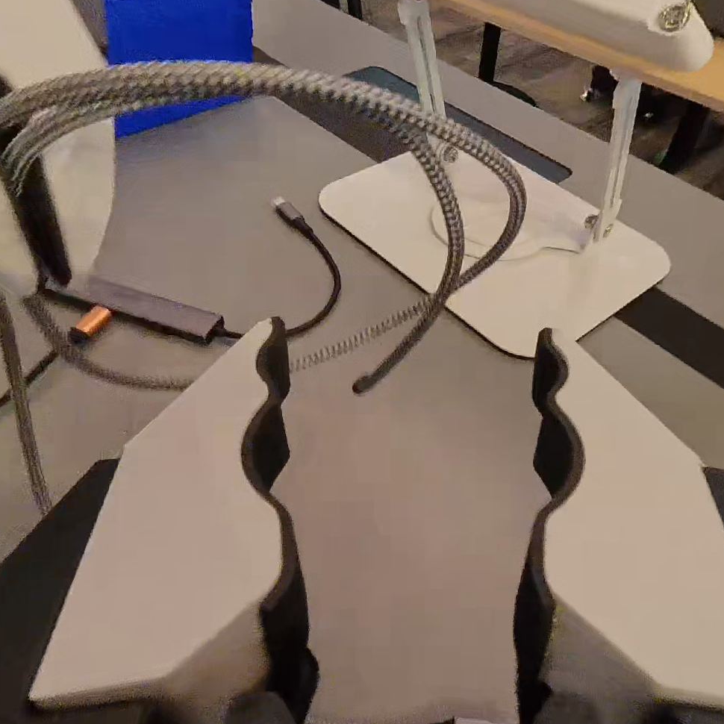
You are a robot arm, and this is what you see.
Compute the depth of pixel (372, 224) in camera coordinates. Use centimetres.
43.9 cm.
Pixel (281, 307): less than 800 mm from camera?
yes
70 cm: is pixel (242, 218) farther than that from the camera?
no
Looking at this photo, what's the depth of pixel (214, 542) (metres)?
It's roughly 0.078 m from the lens.
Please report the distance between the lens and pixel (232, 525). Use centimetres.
Close to 8.1 cm.
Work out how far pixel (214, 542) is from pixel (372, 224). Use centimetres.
The distance is about 38.1 cm.
